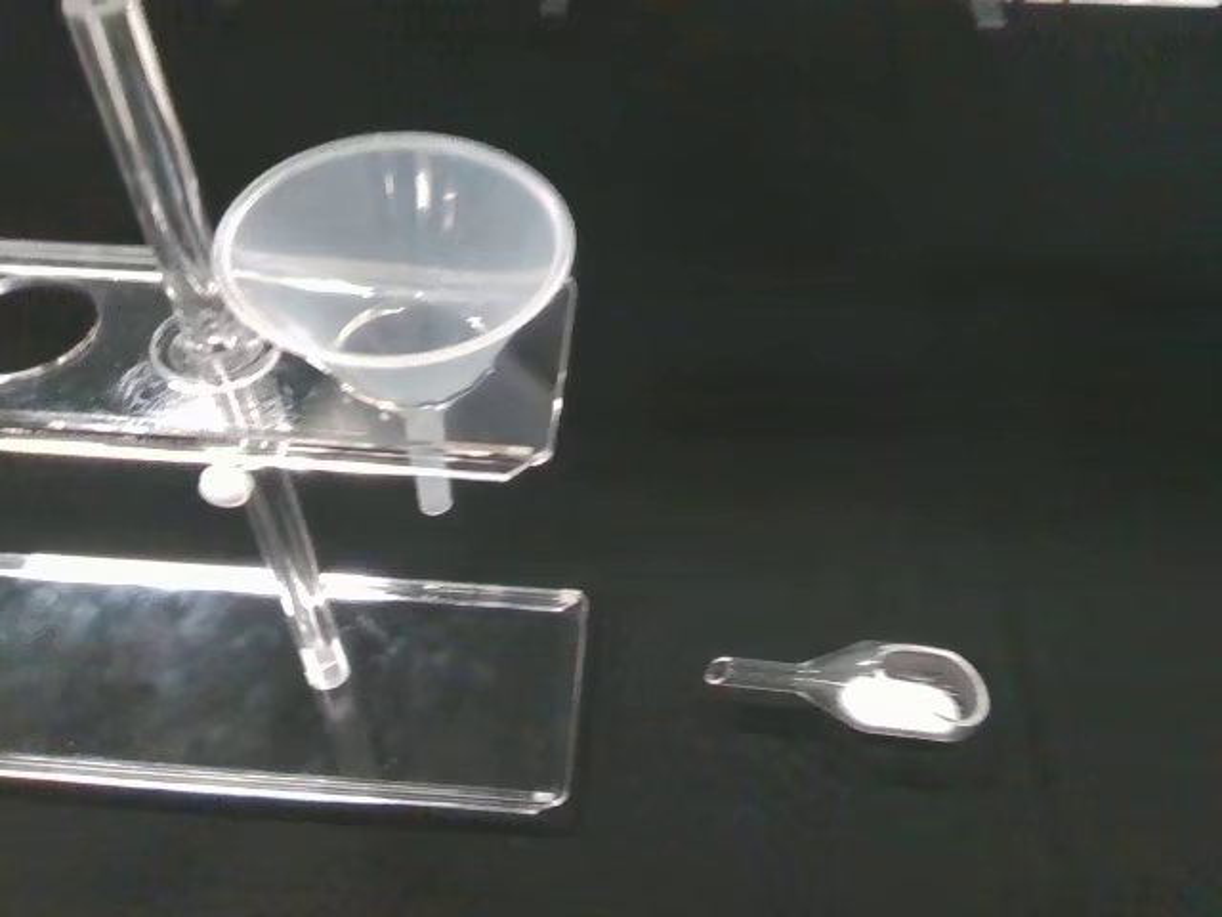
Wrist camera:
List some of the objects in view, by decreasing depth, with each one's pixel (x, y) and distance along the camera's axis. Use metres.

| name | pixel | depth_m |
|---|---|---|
| clear glass tube | [736, 673] | 0.468 |
| clear scoop | [902, 690] | 0.459 |
| white powder | [875, 702] | 0.457 |
| clear plastic funnel | [401, 266] | 0.340 |
| clear glass tube | [115, 44] | 0.264 |

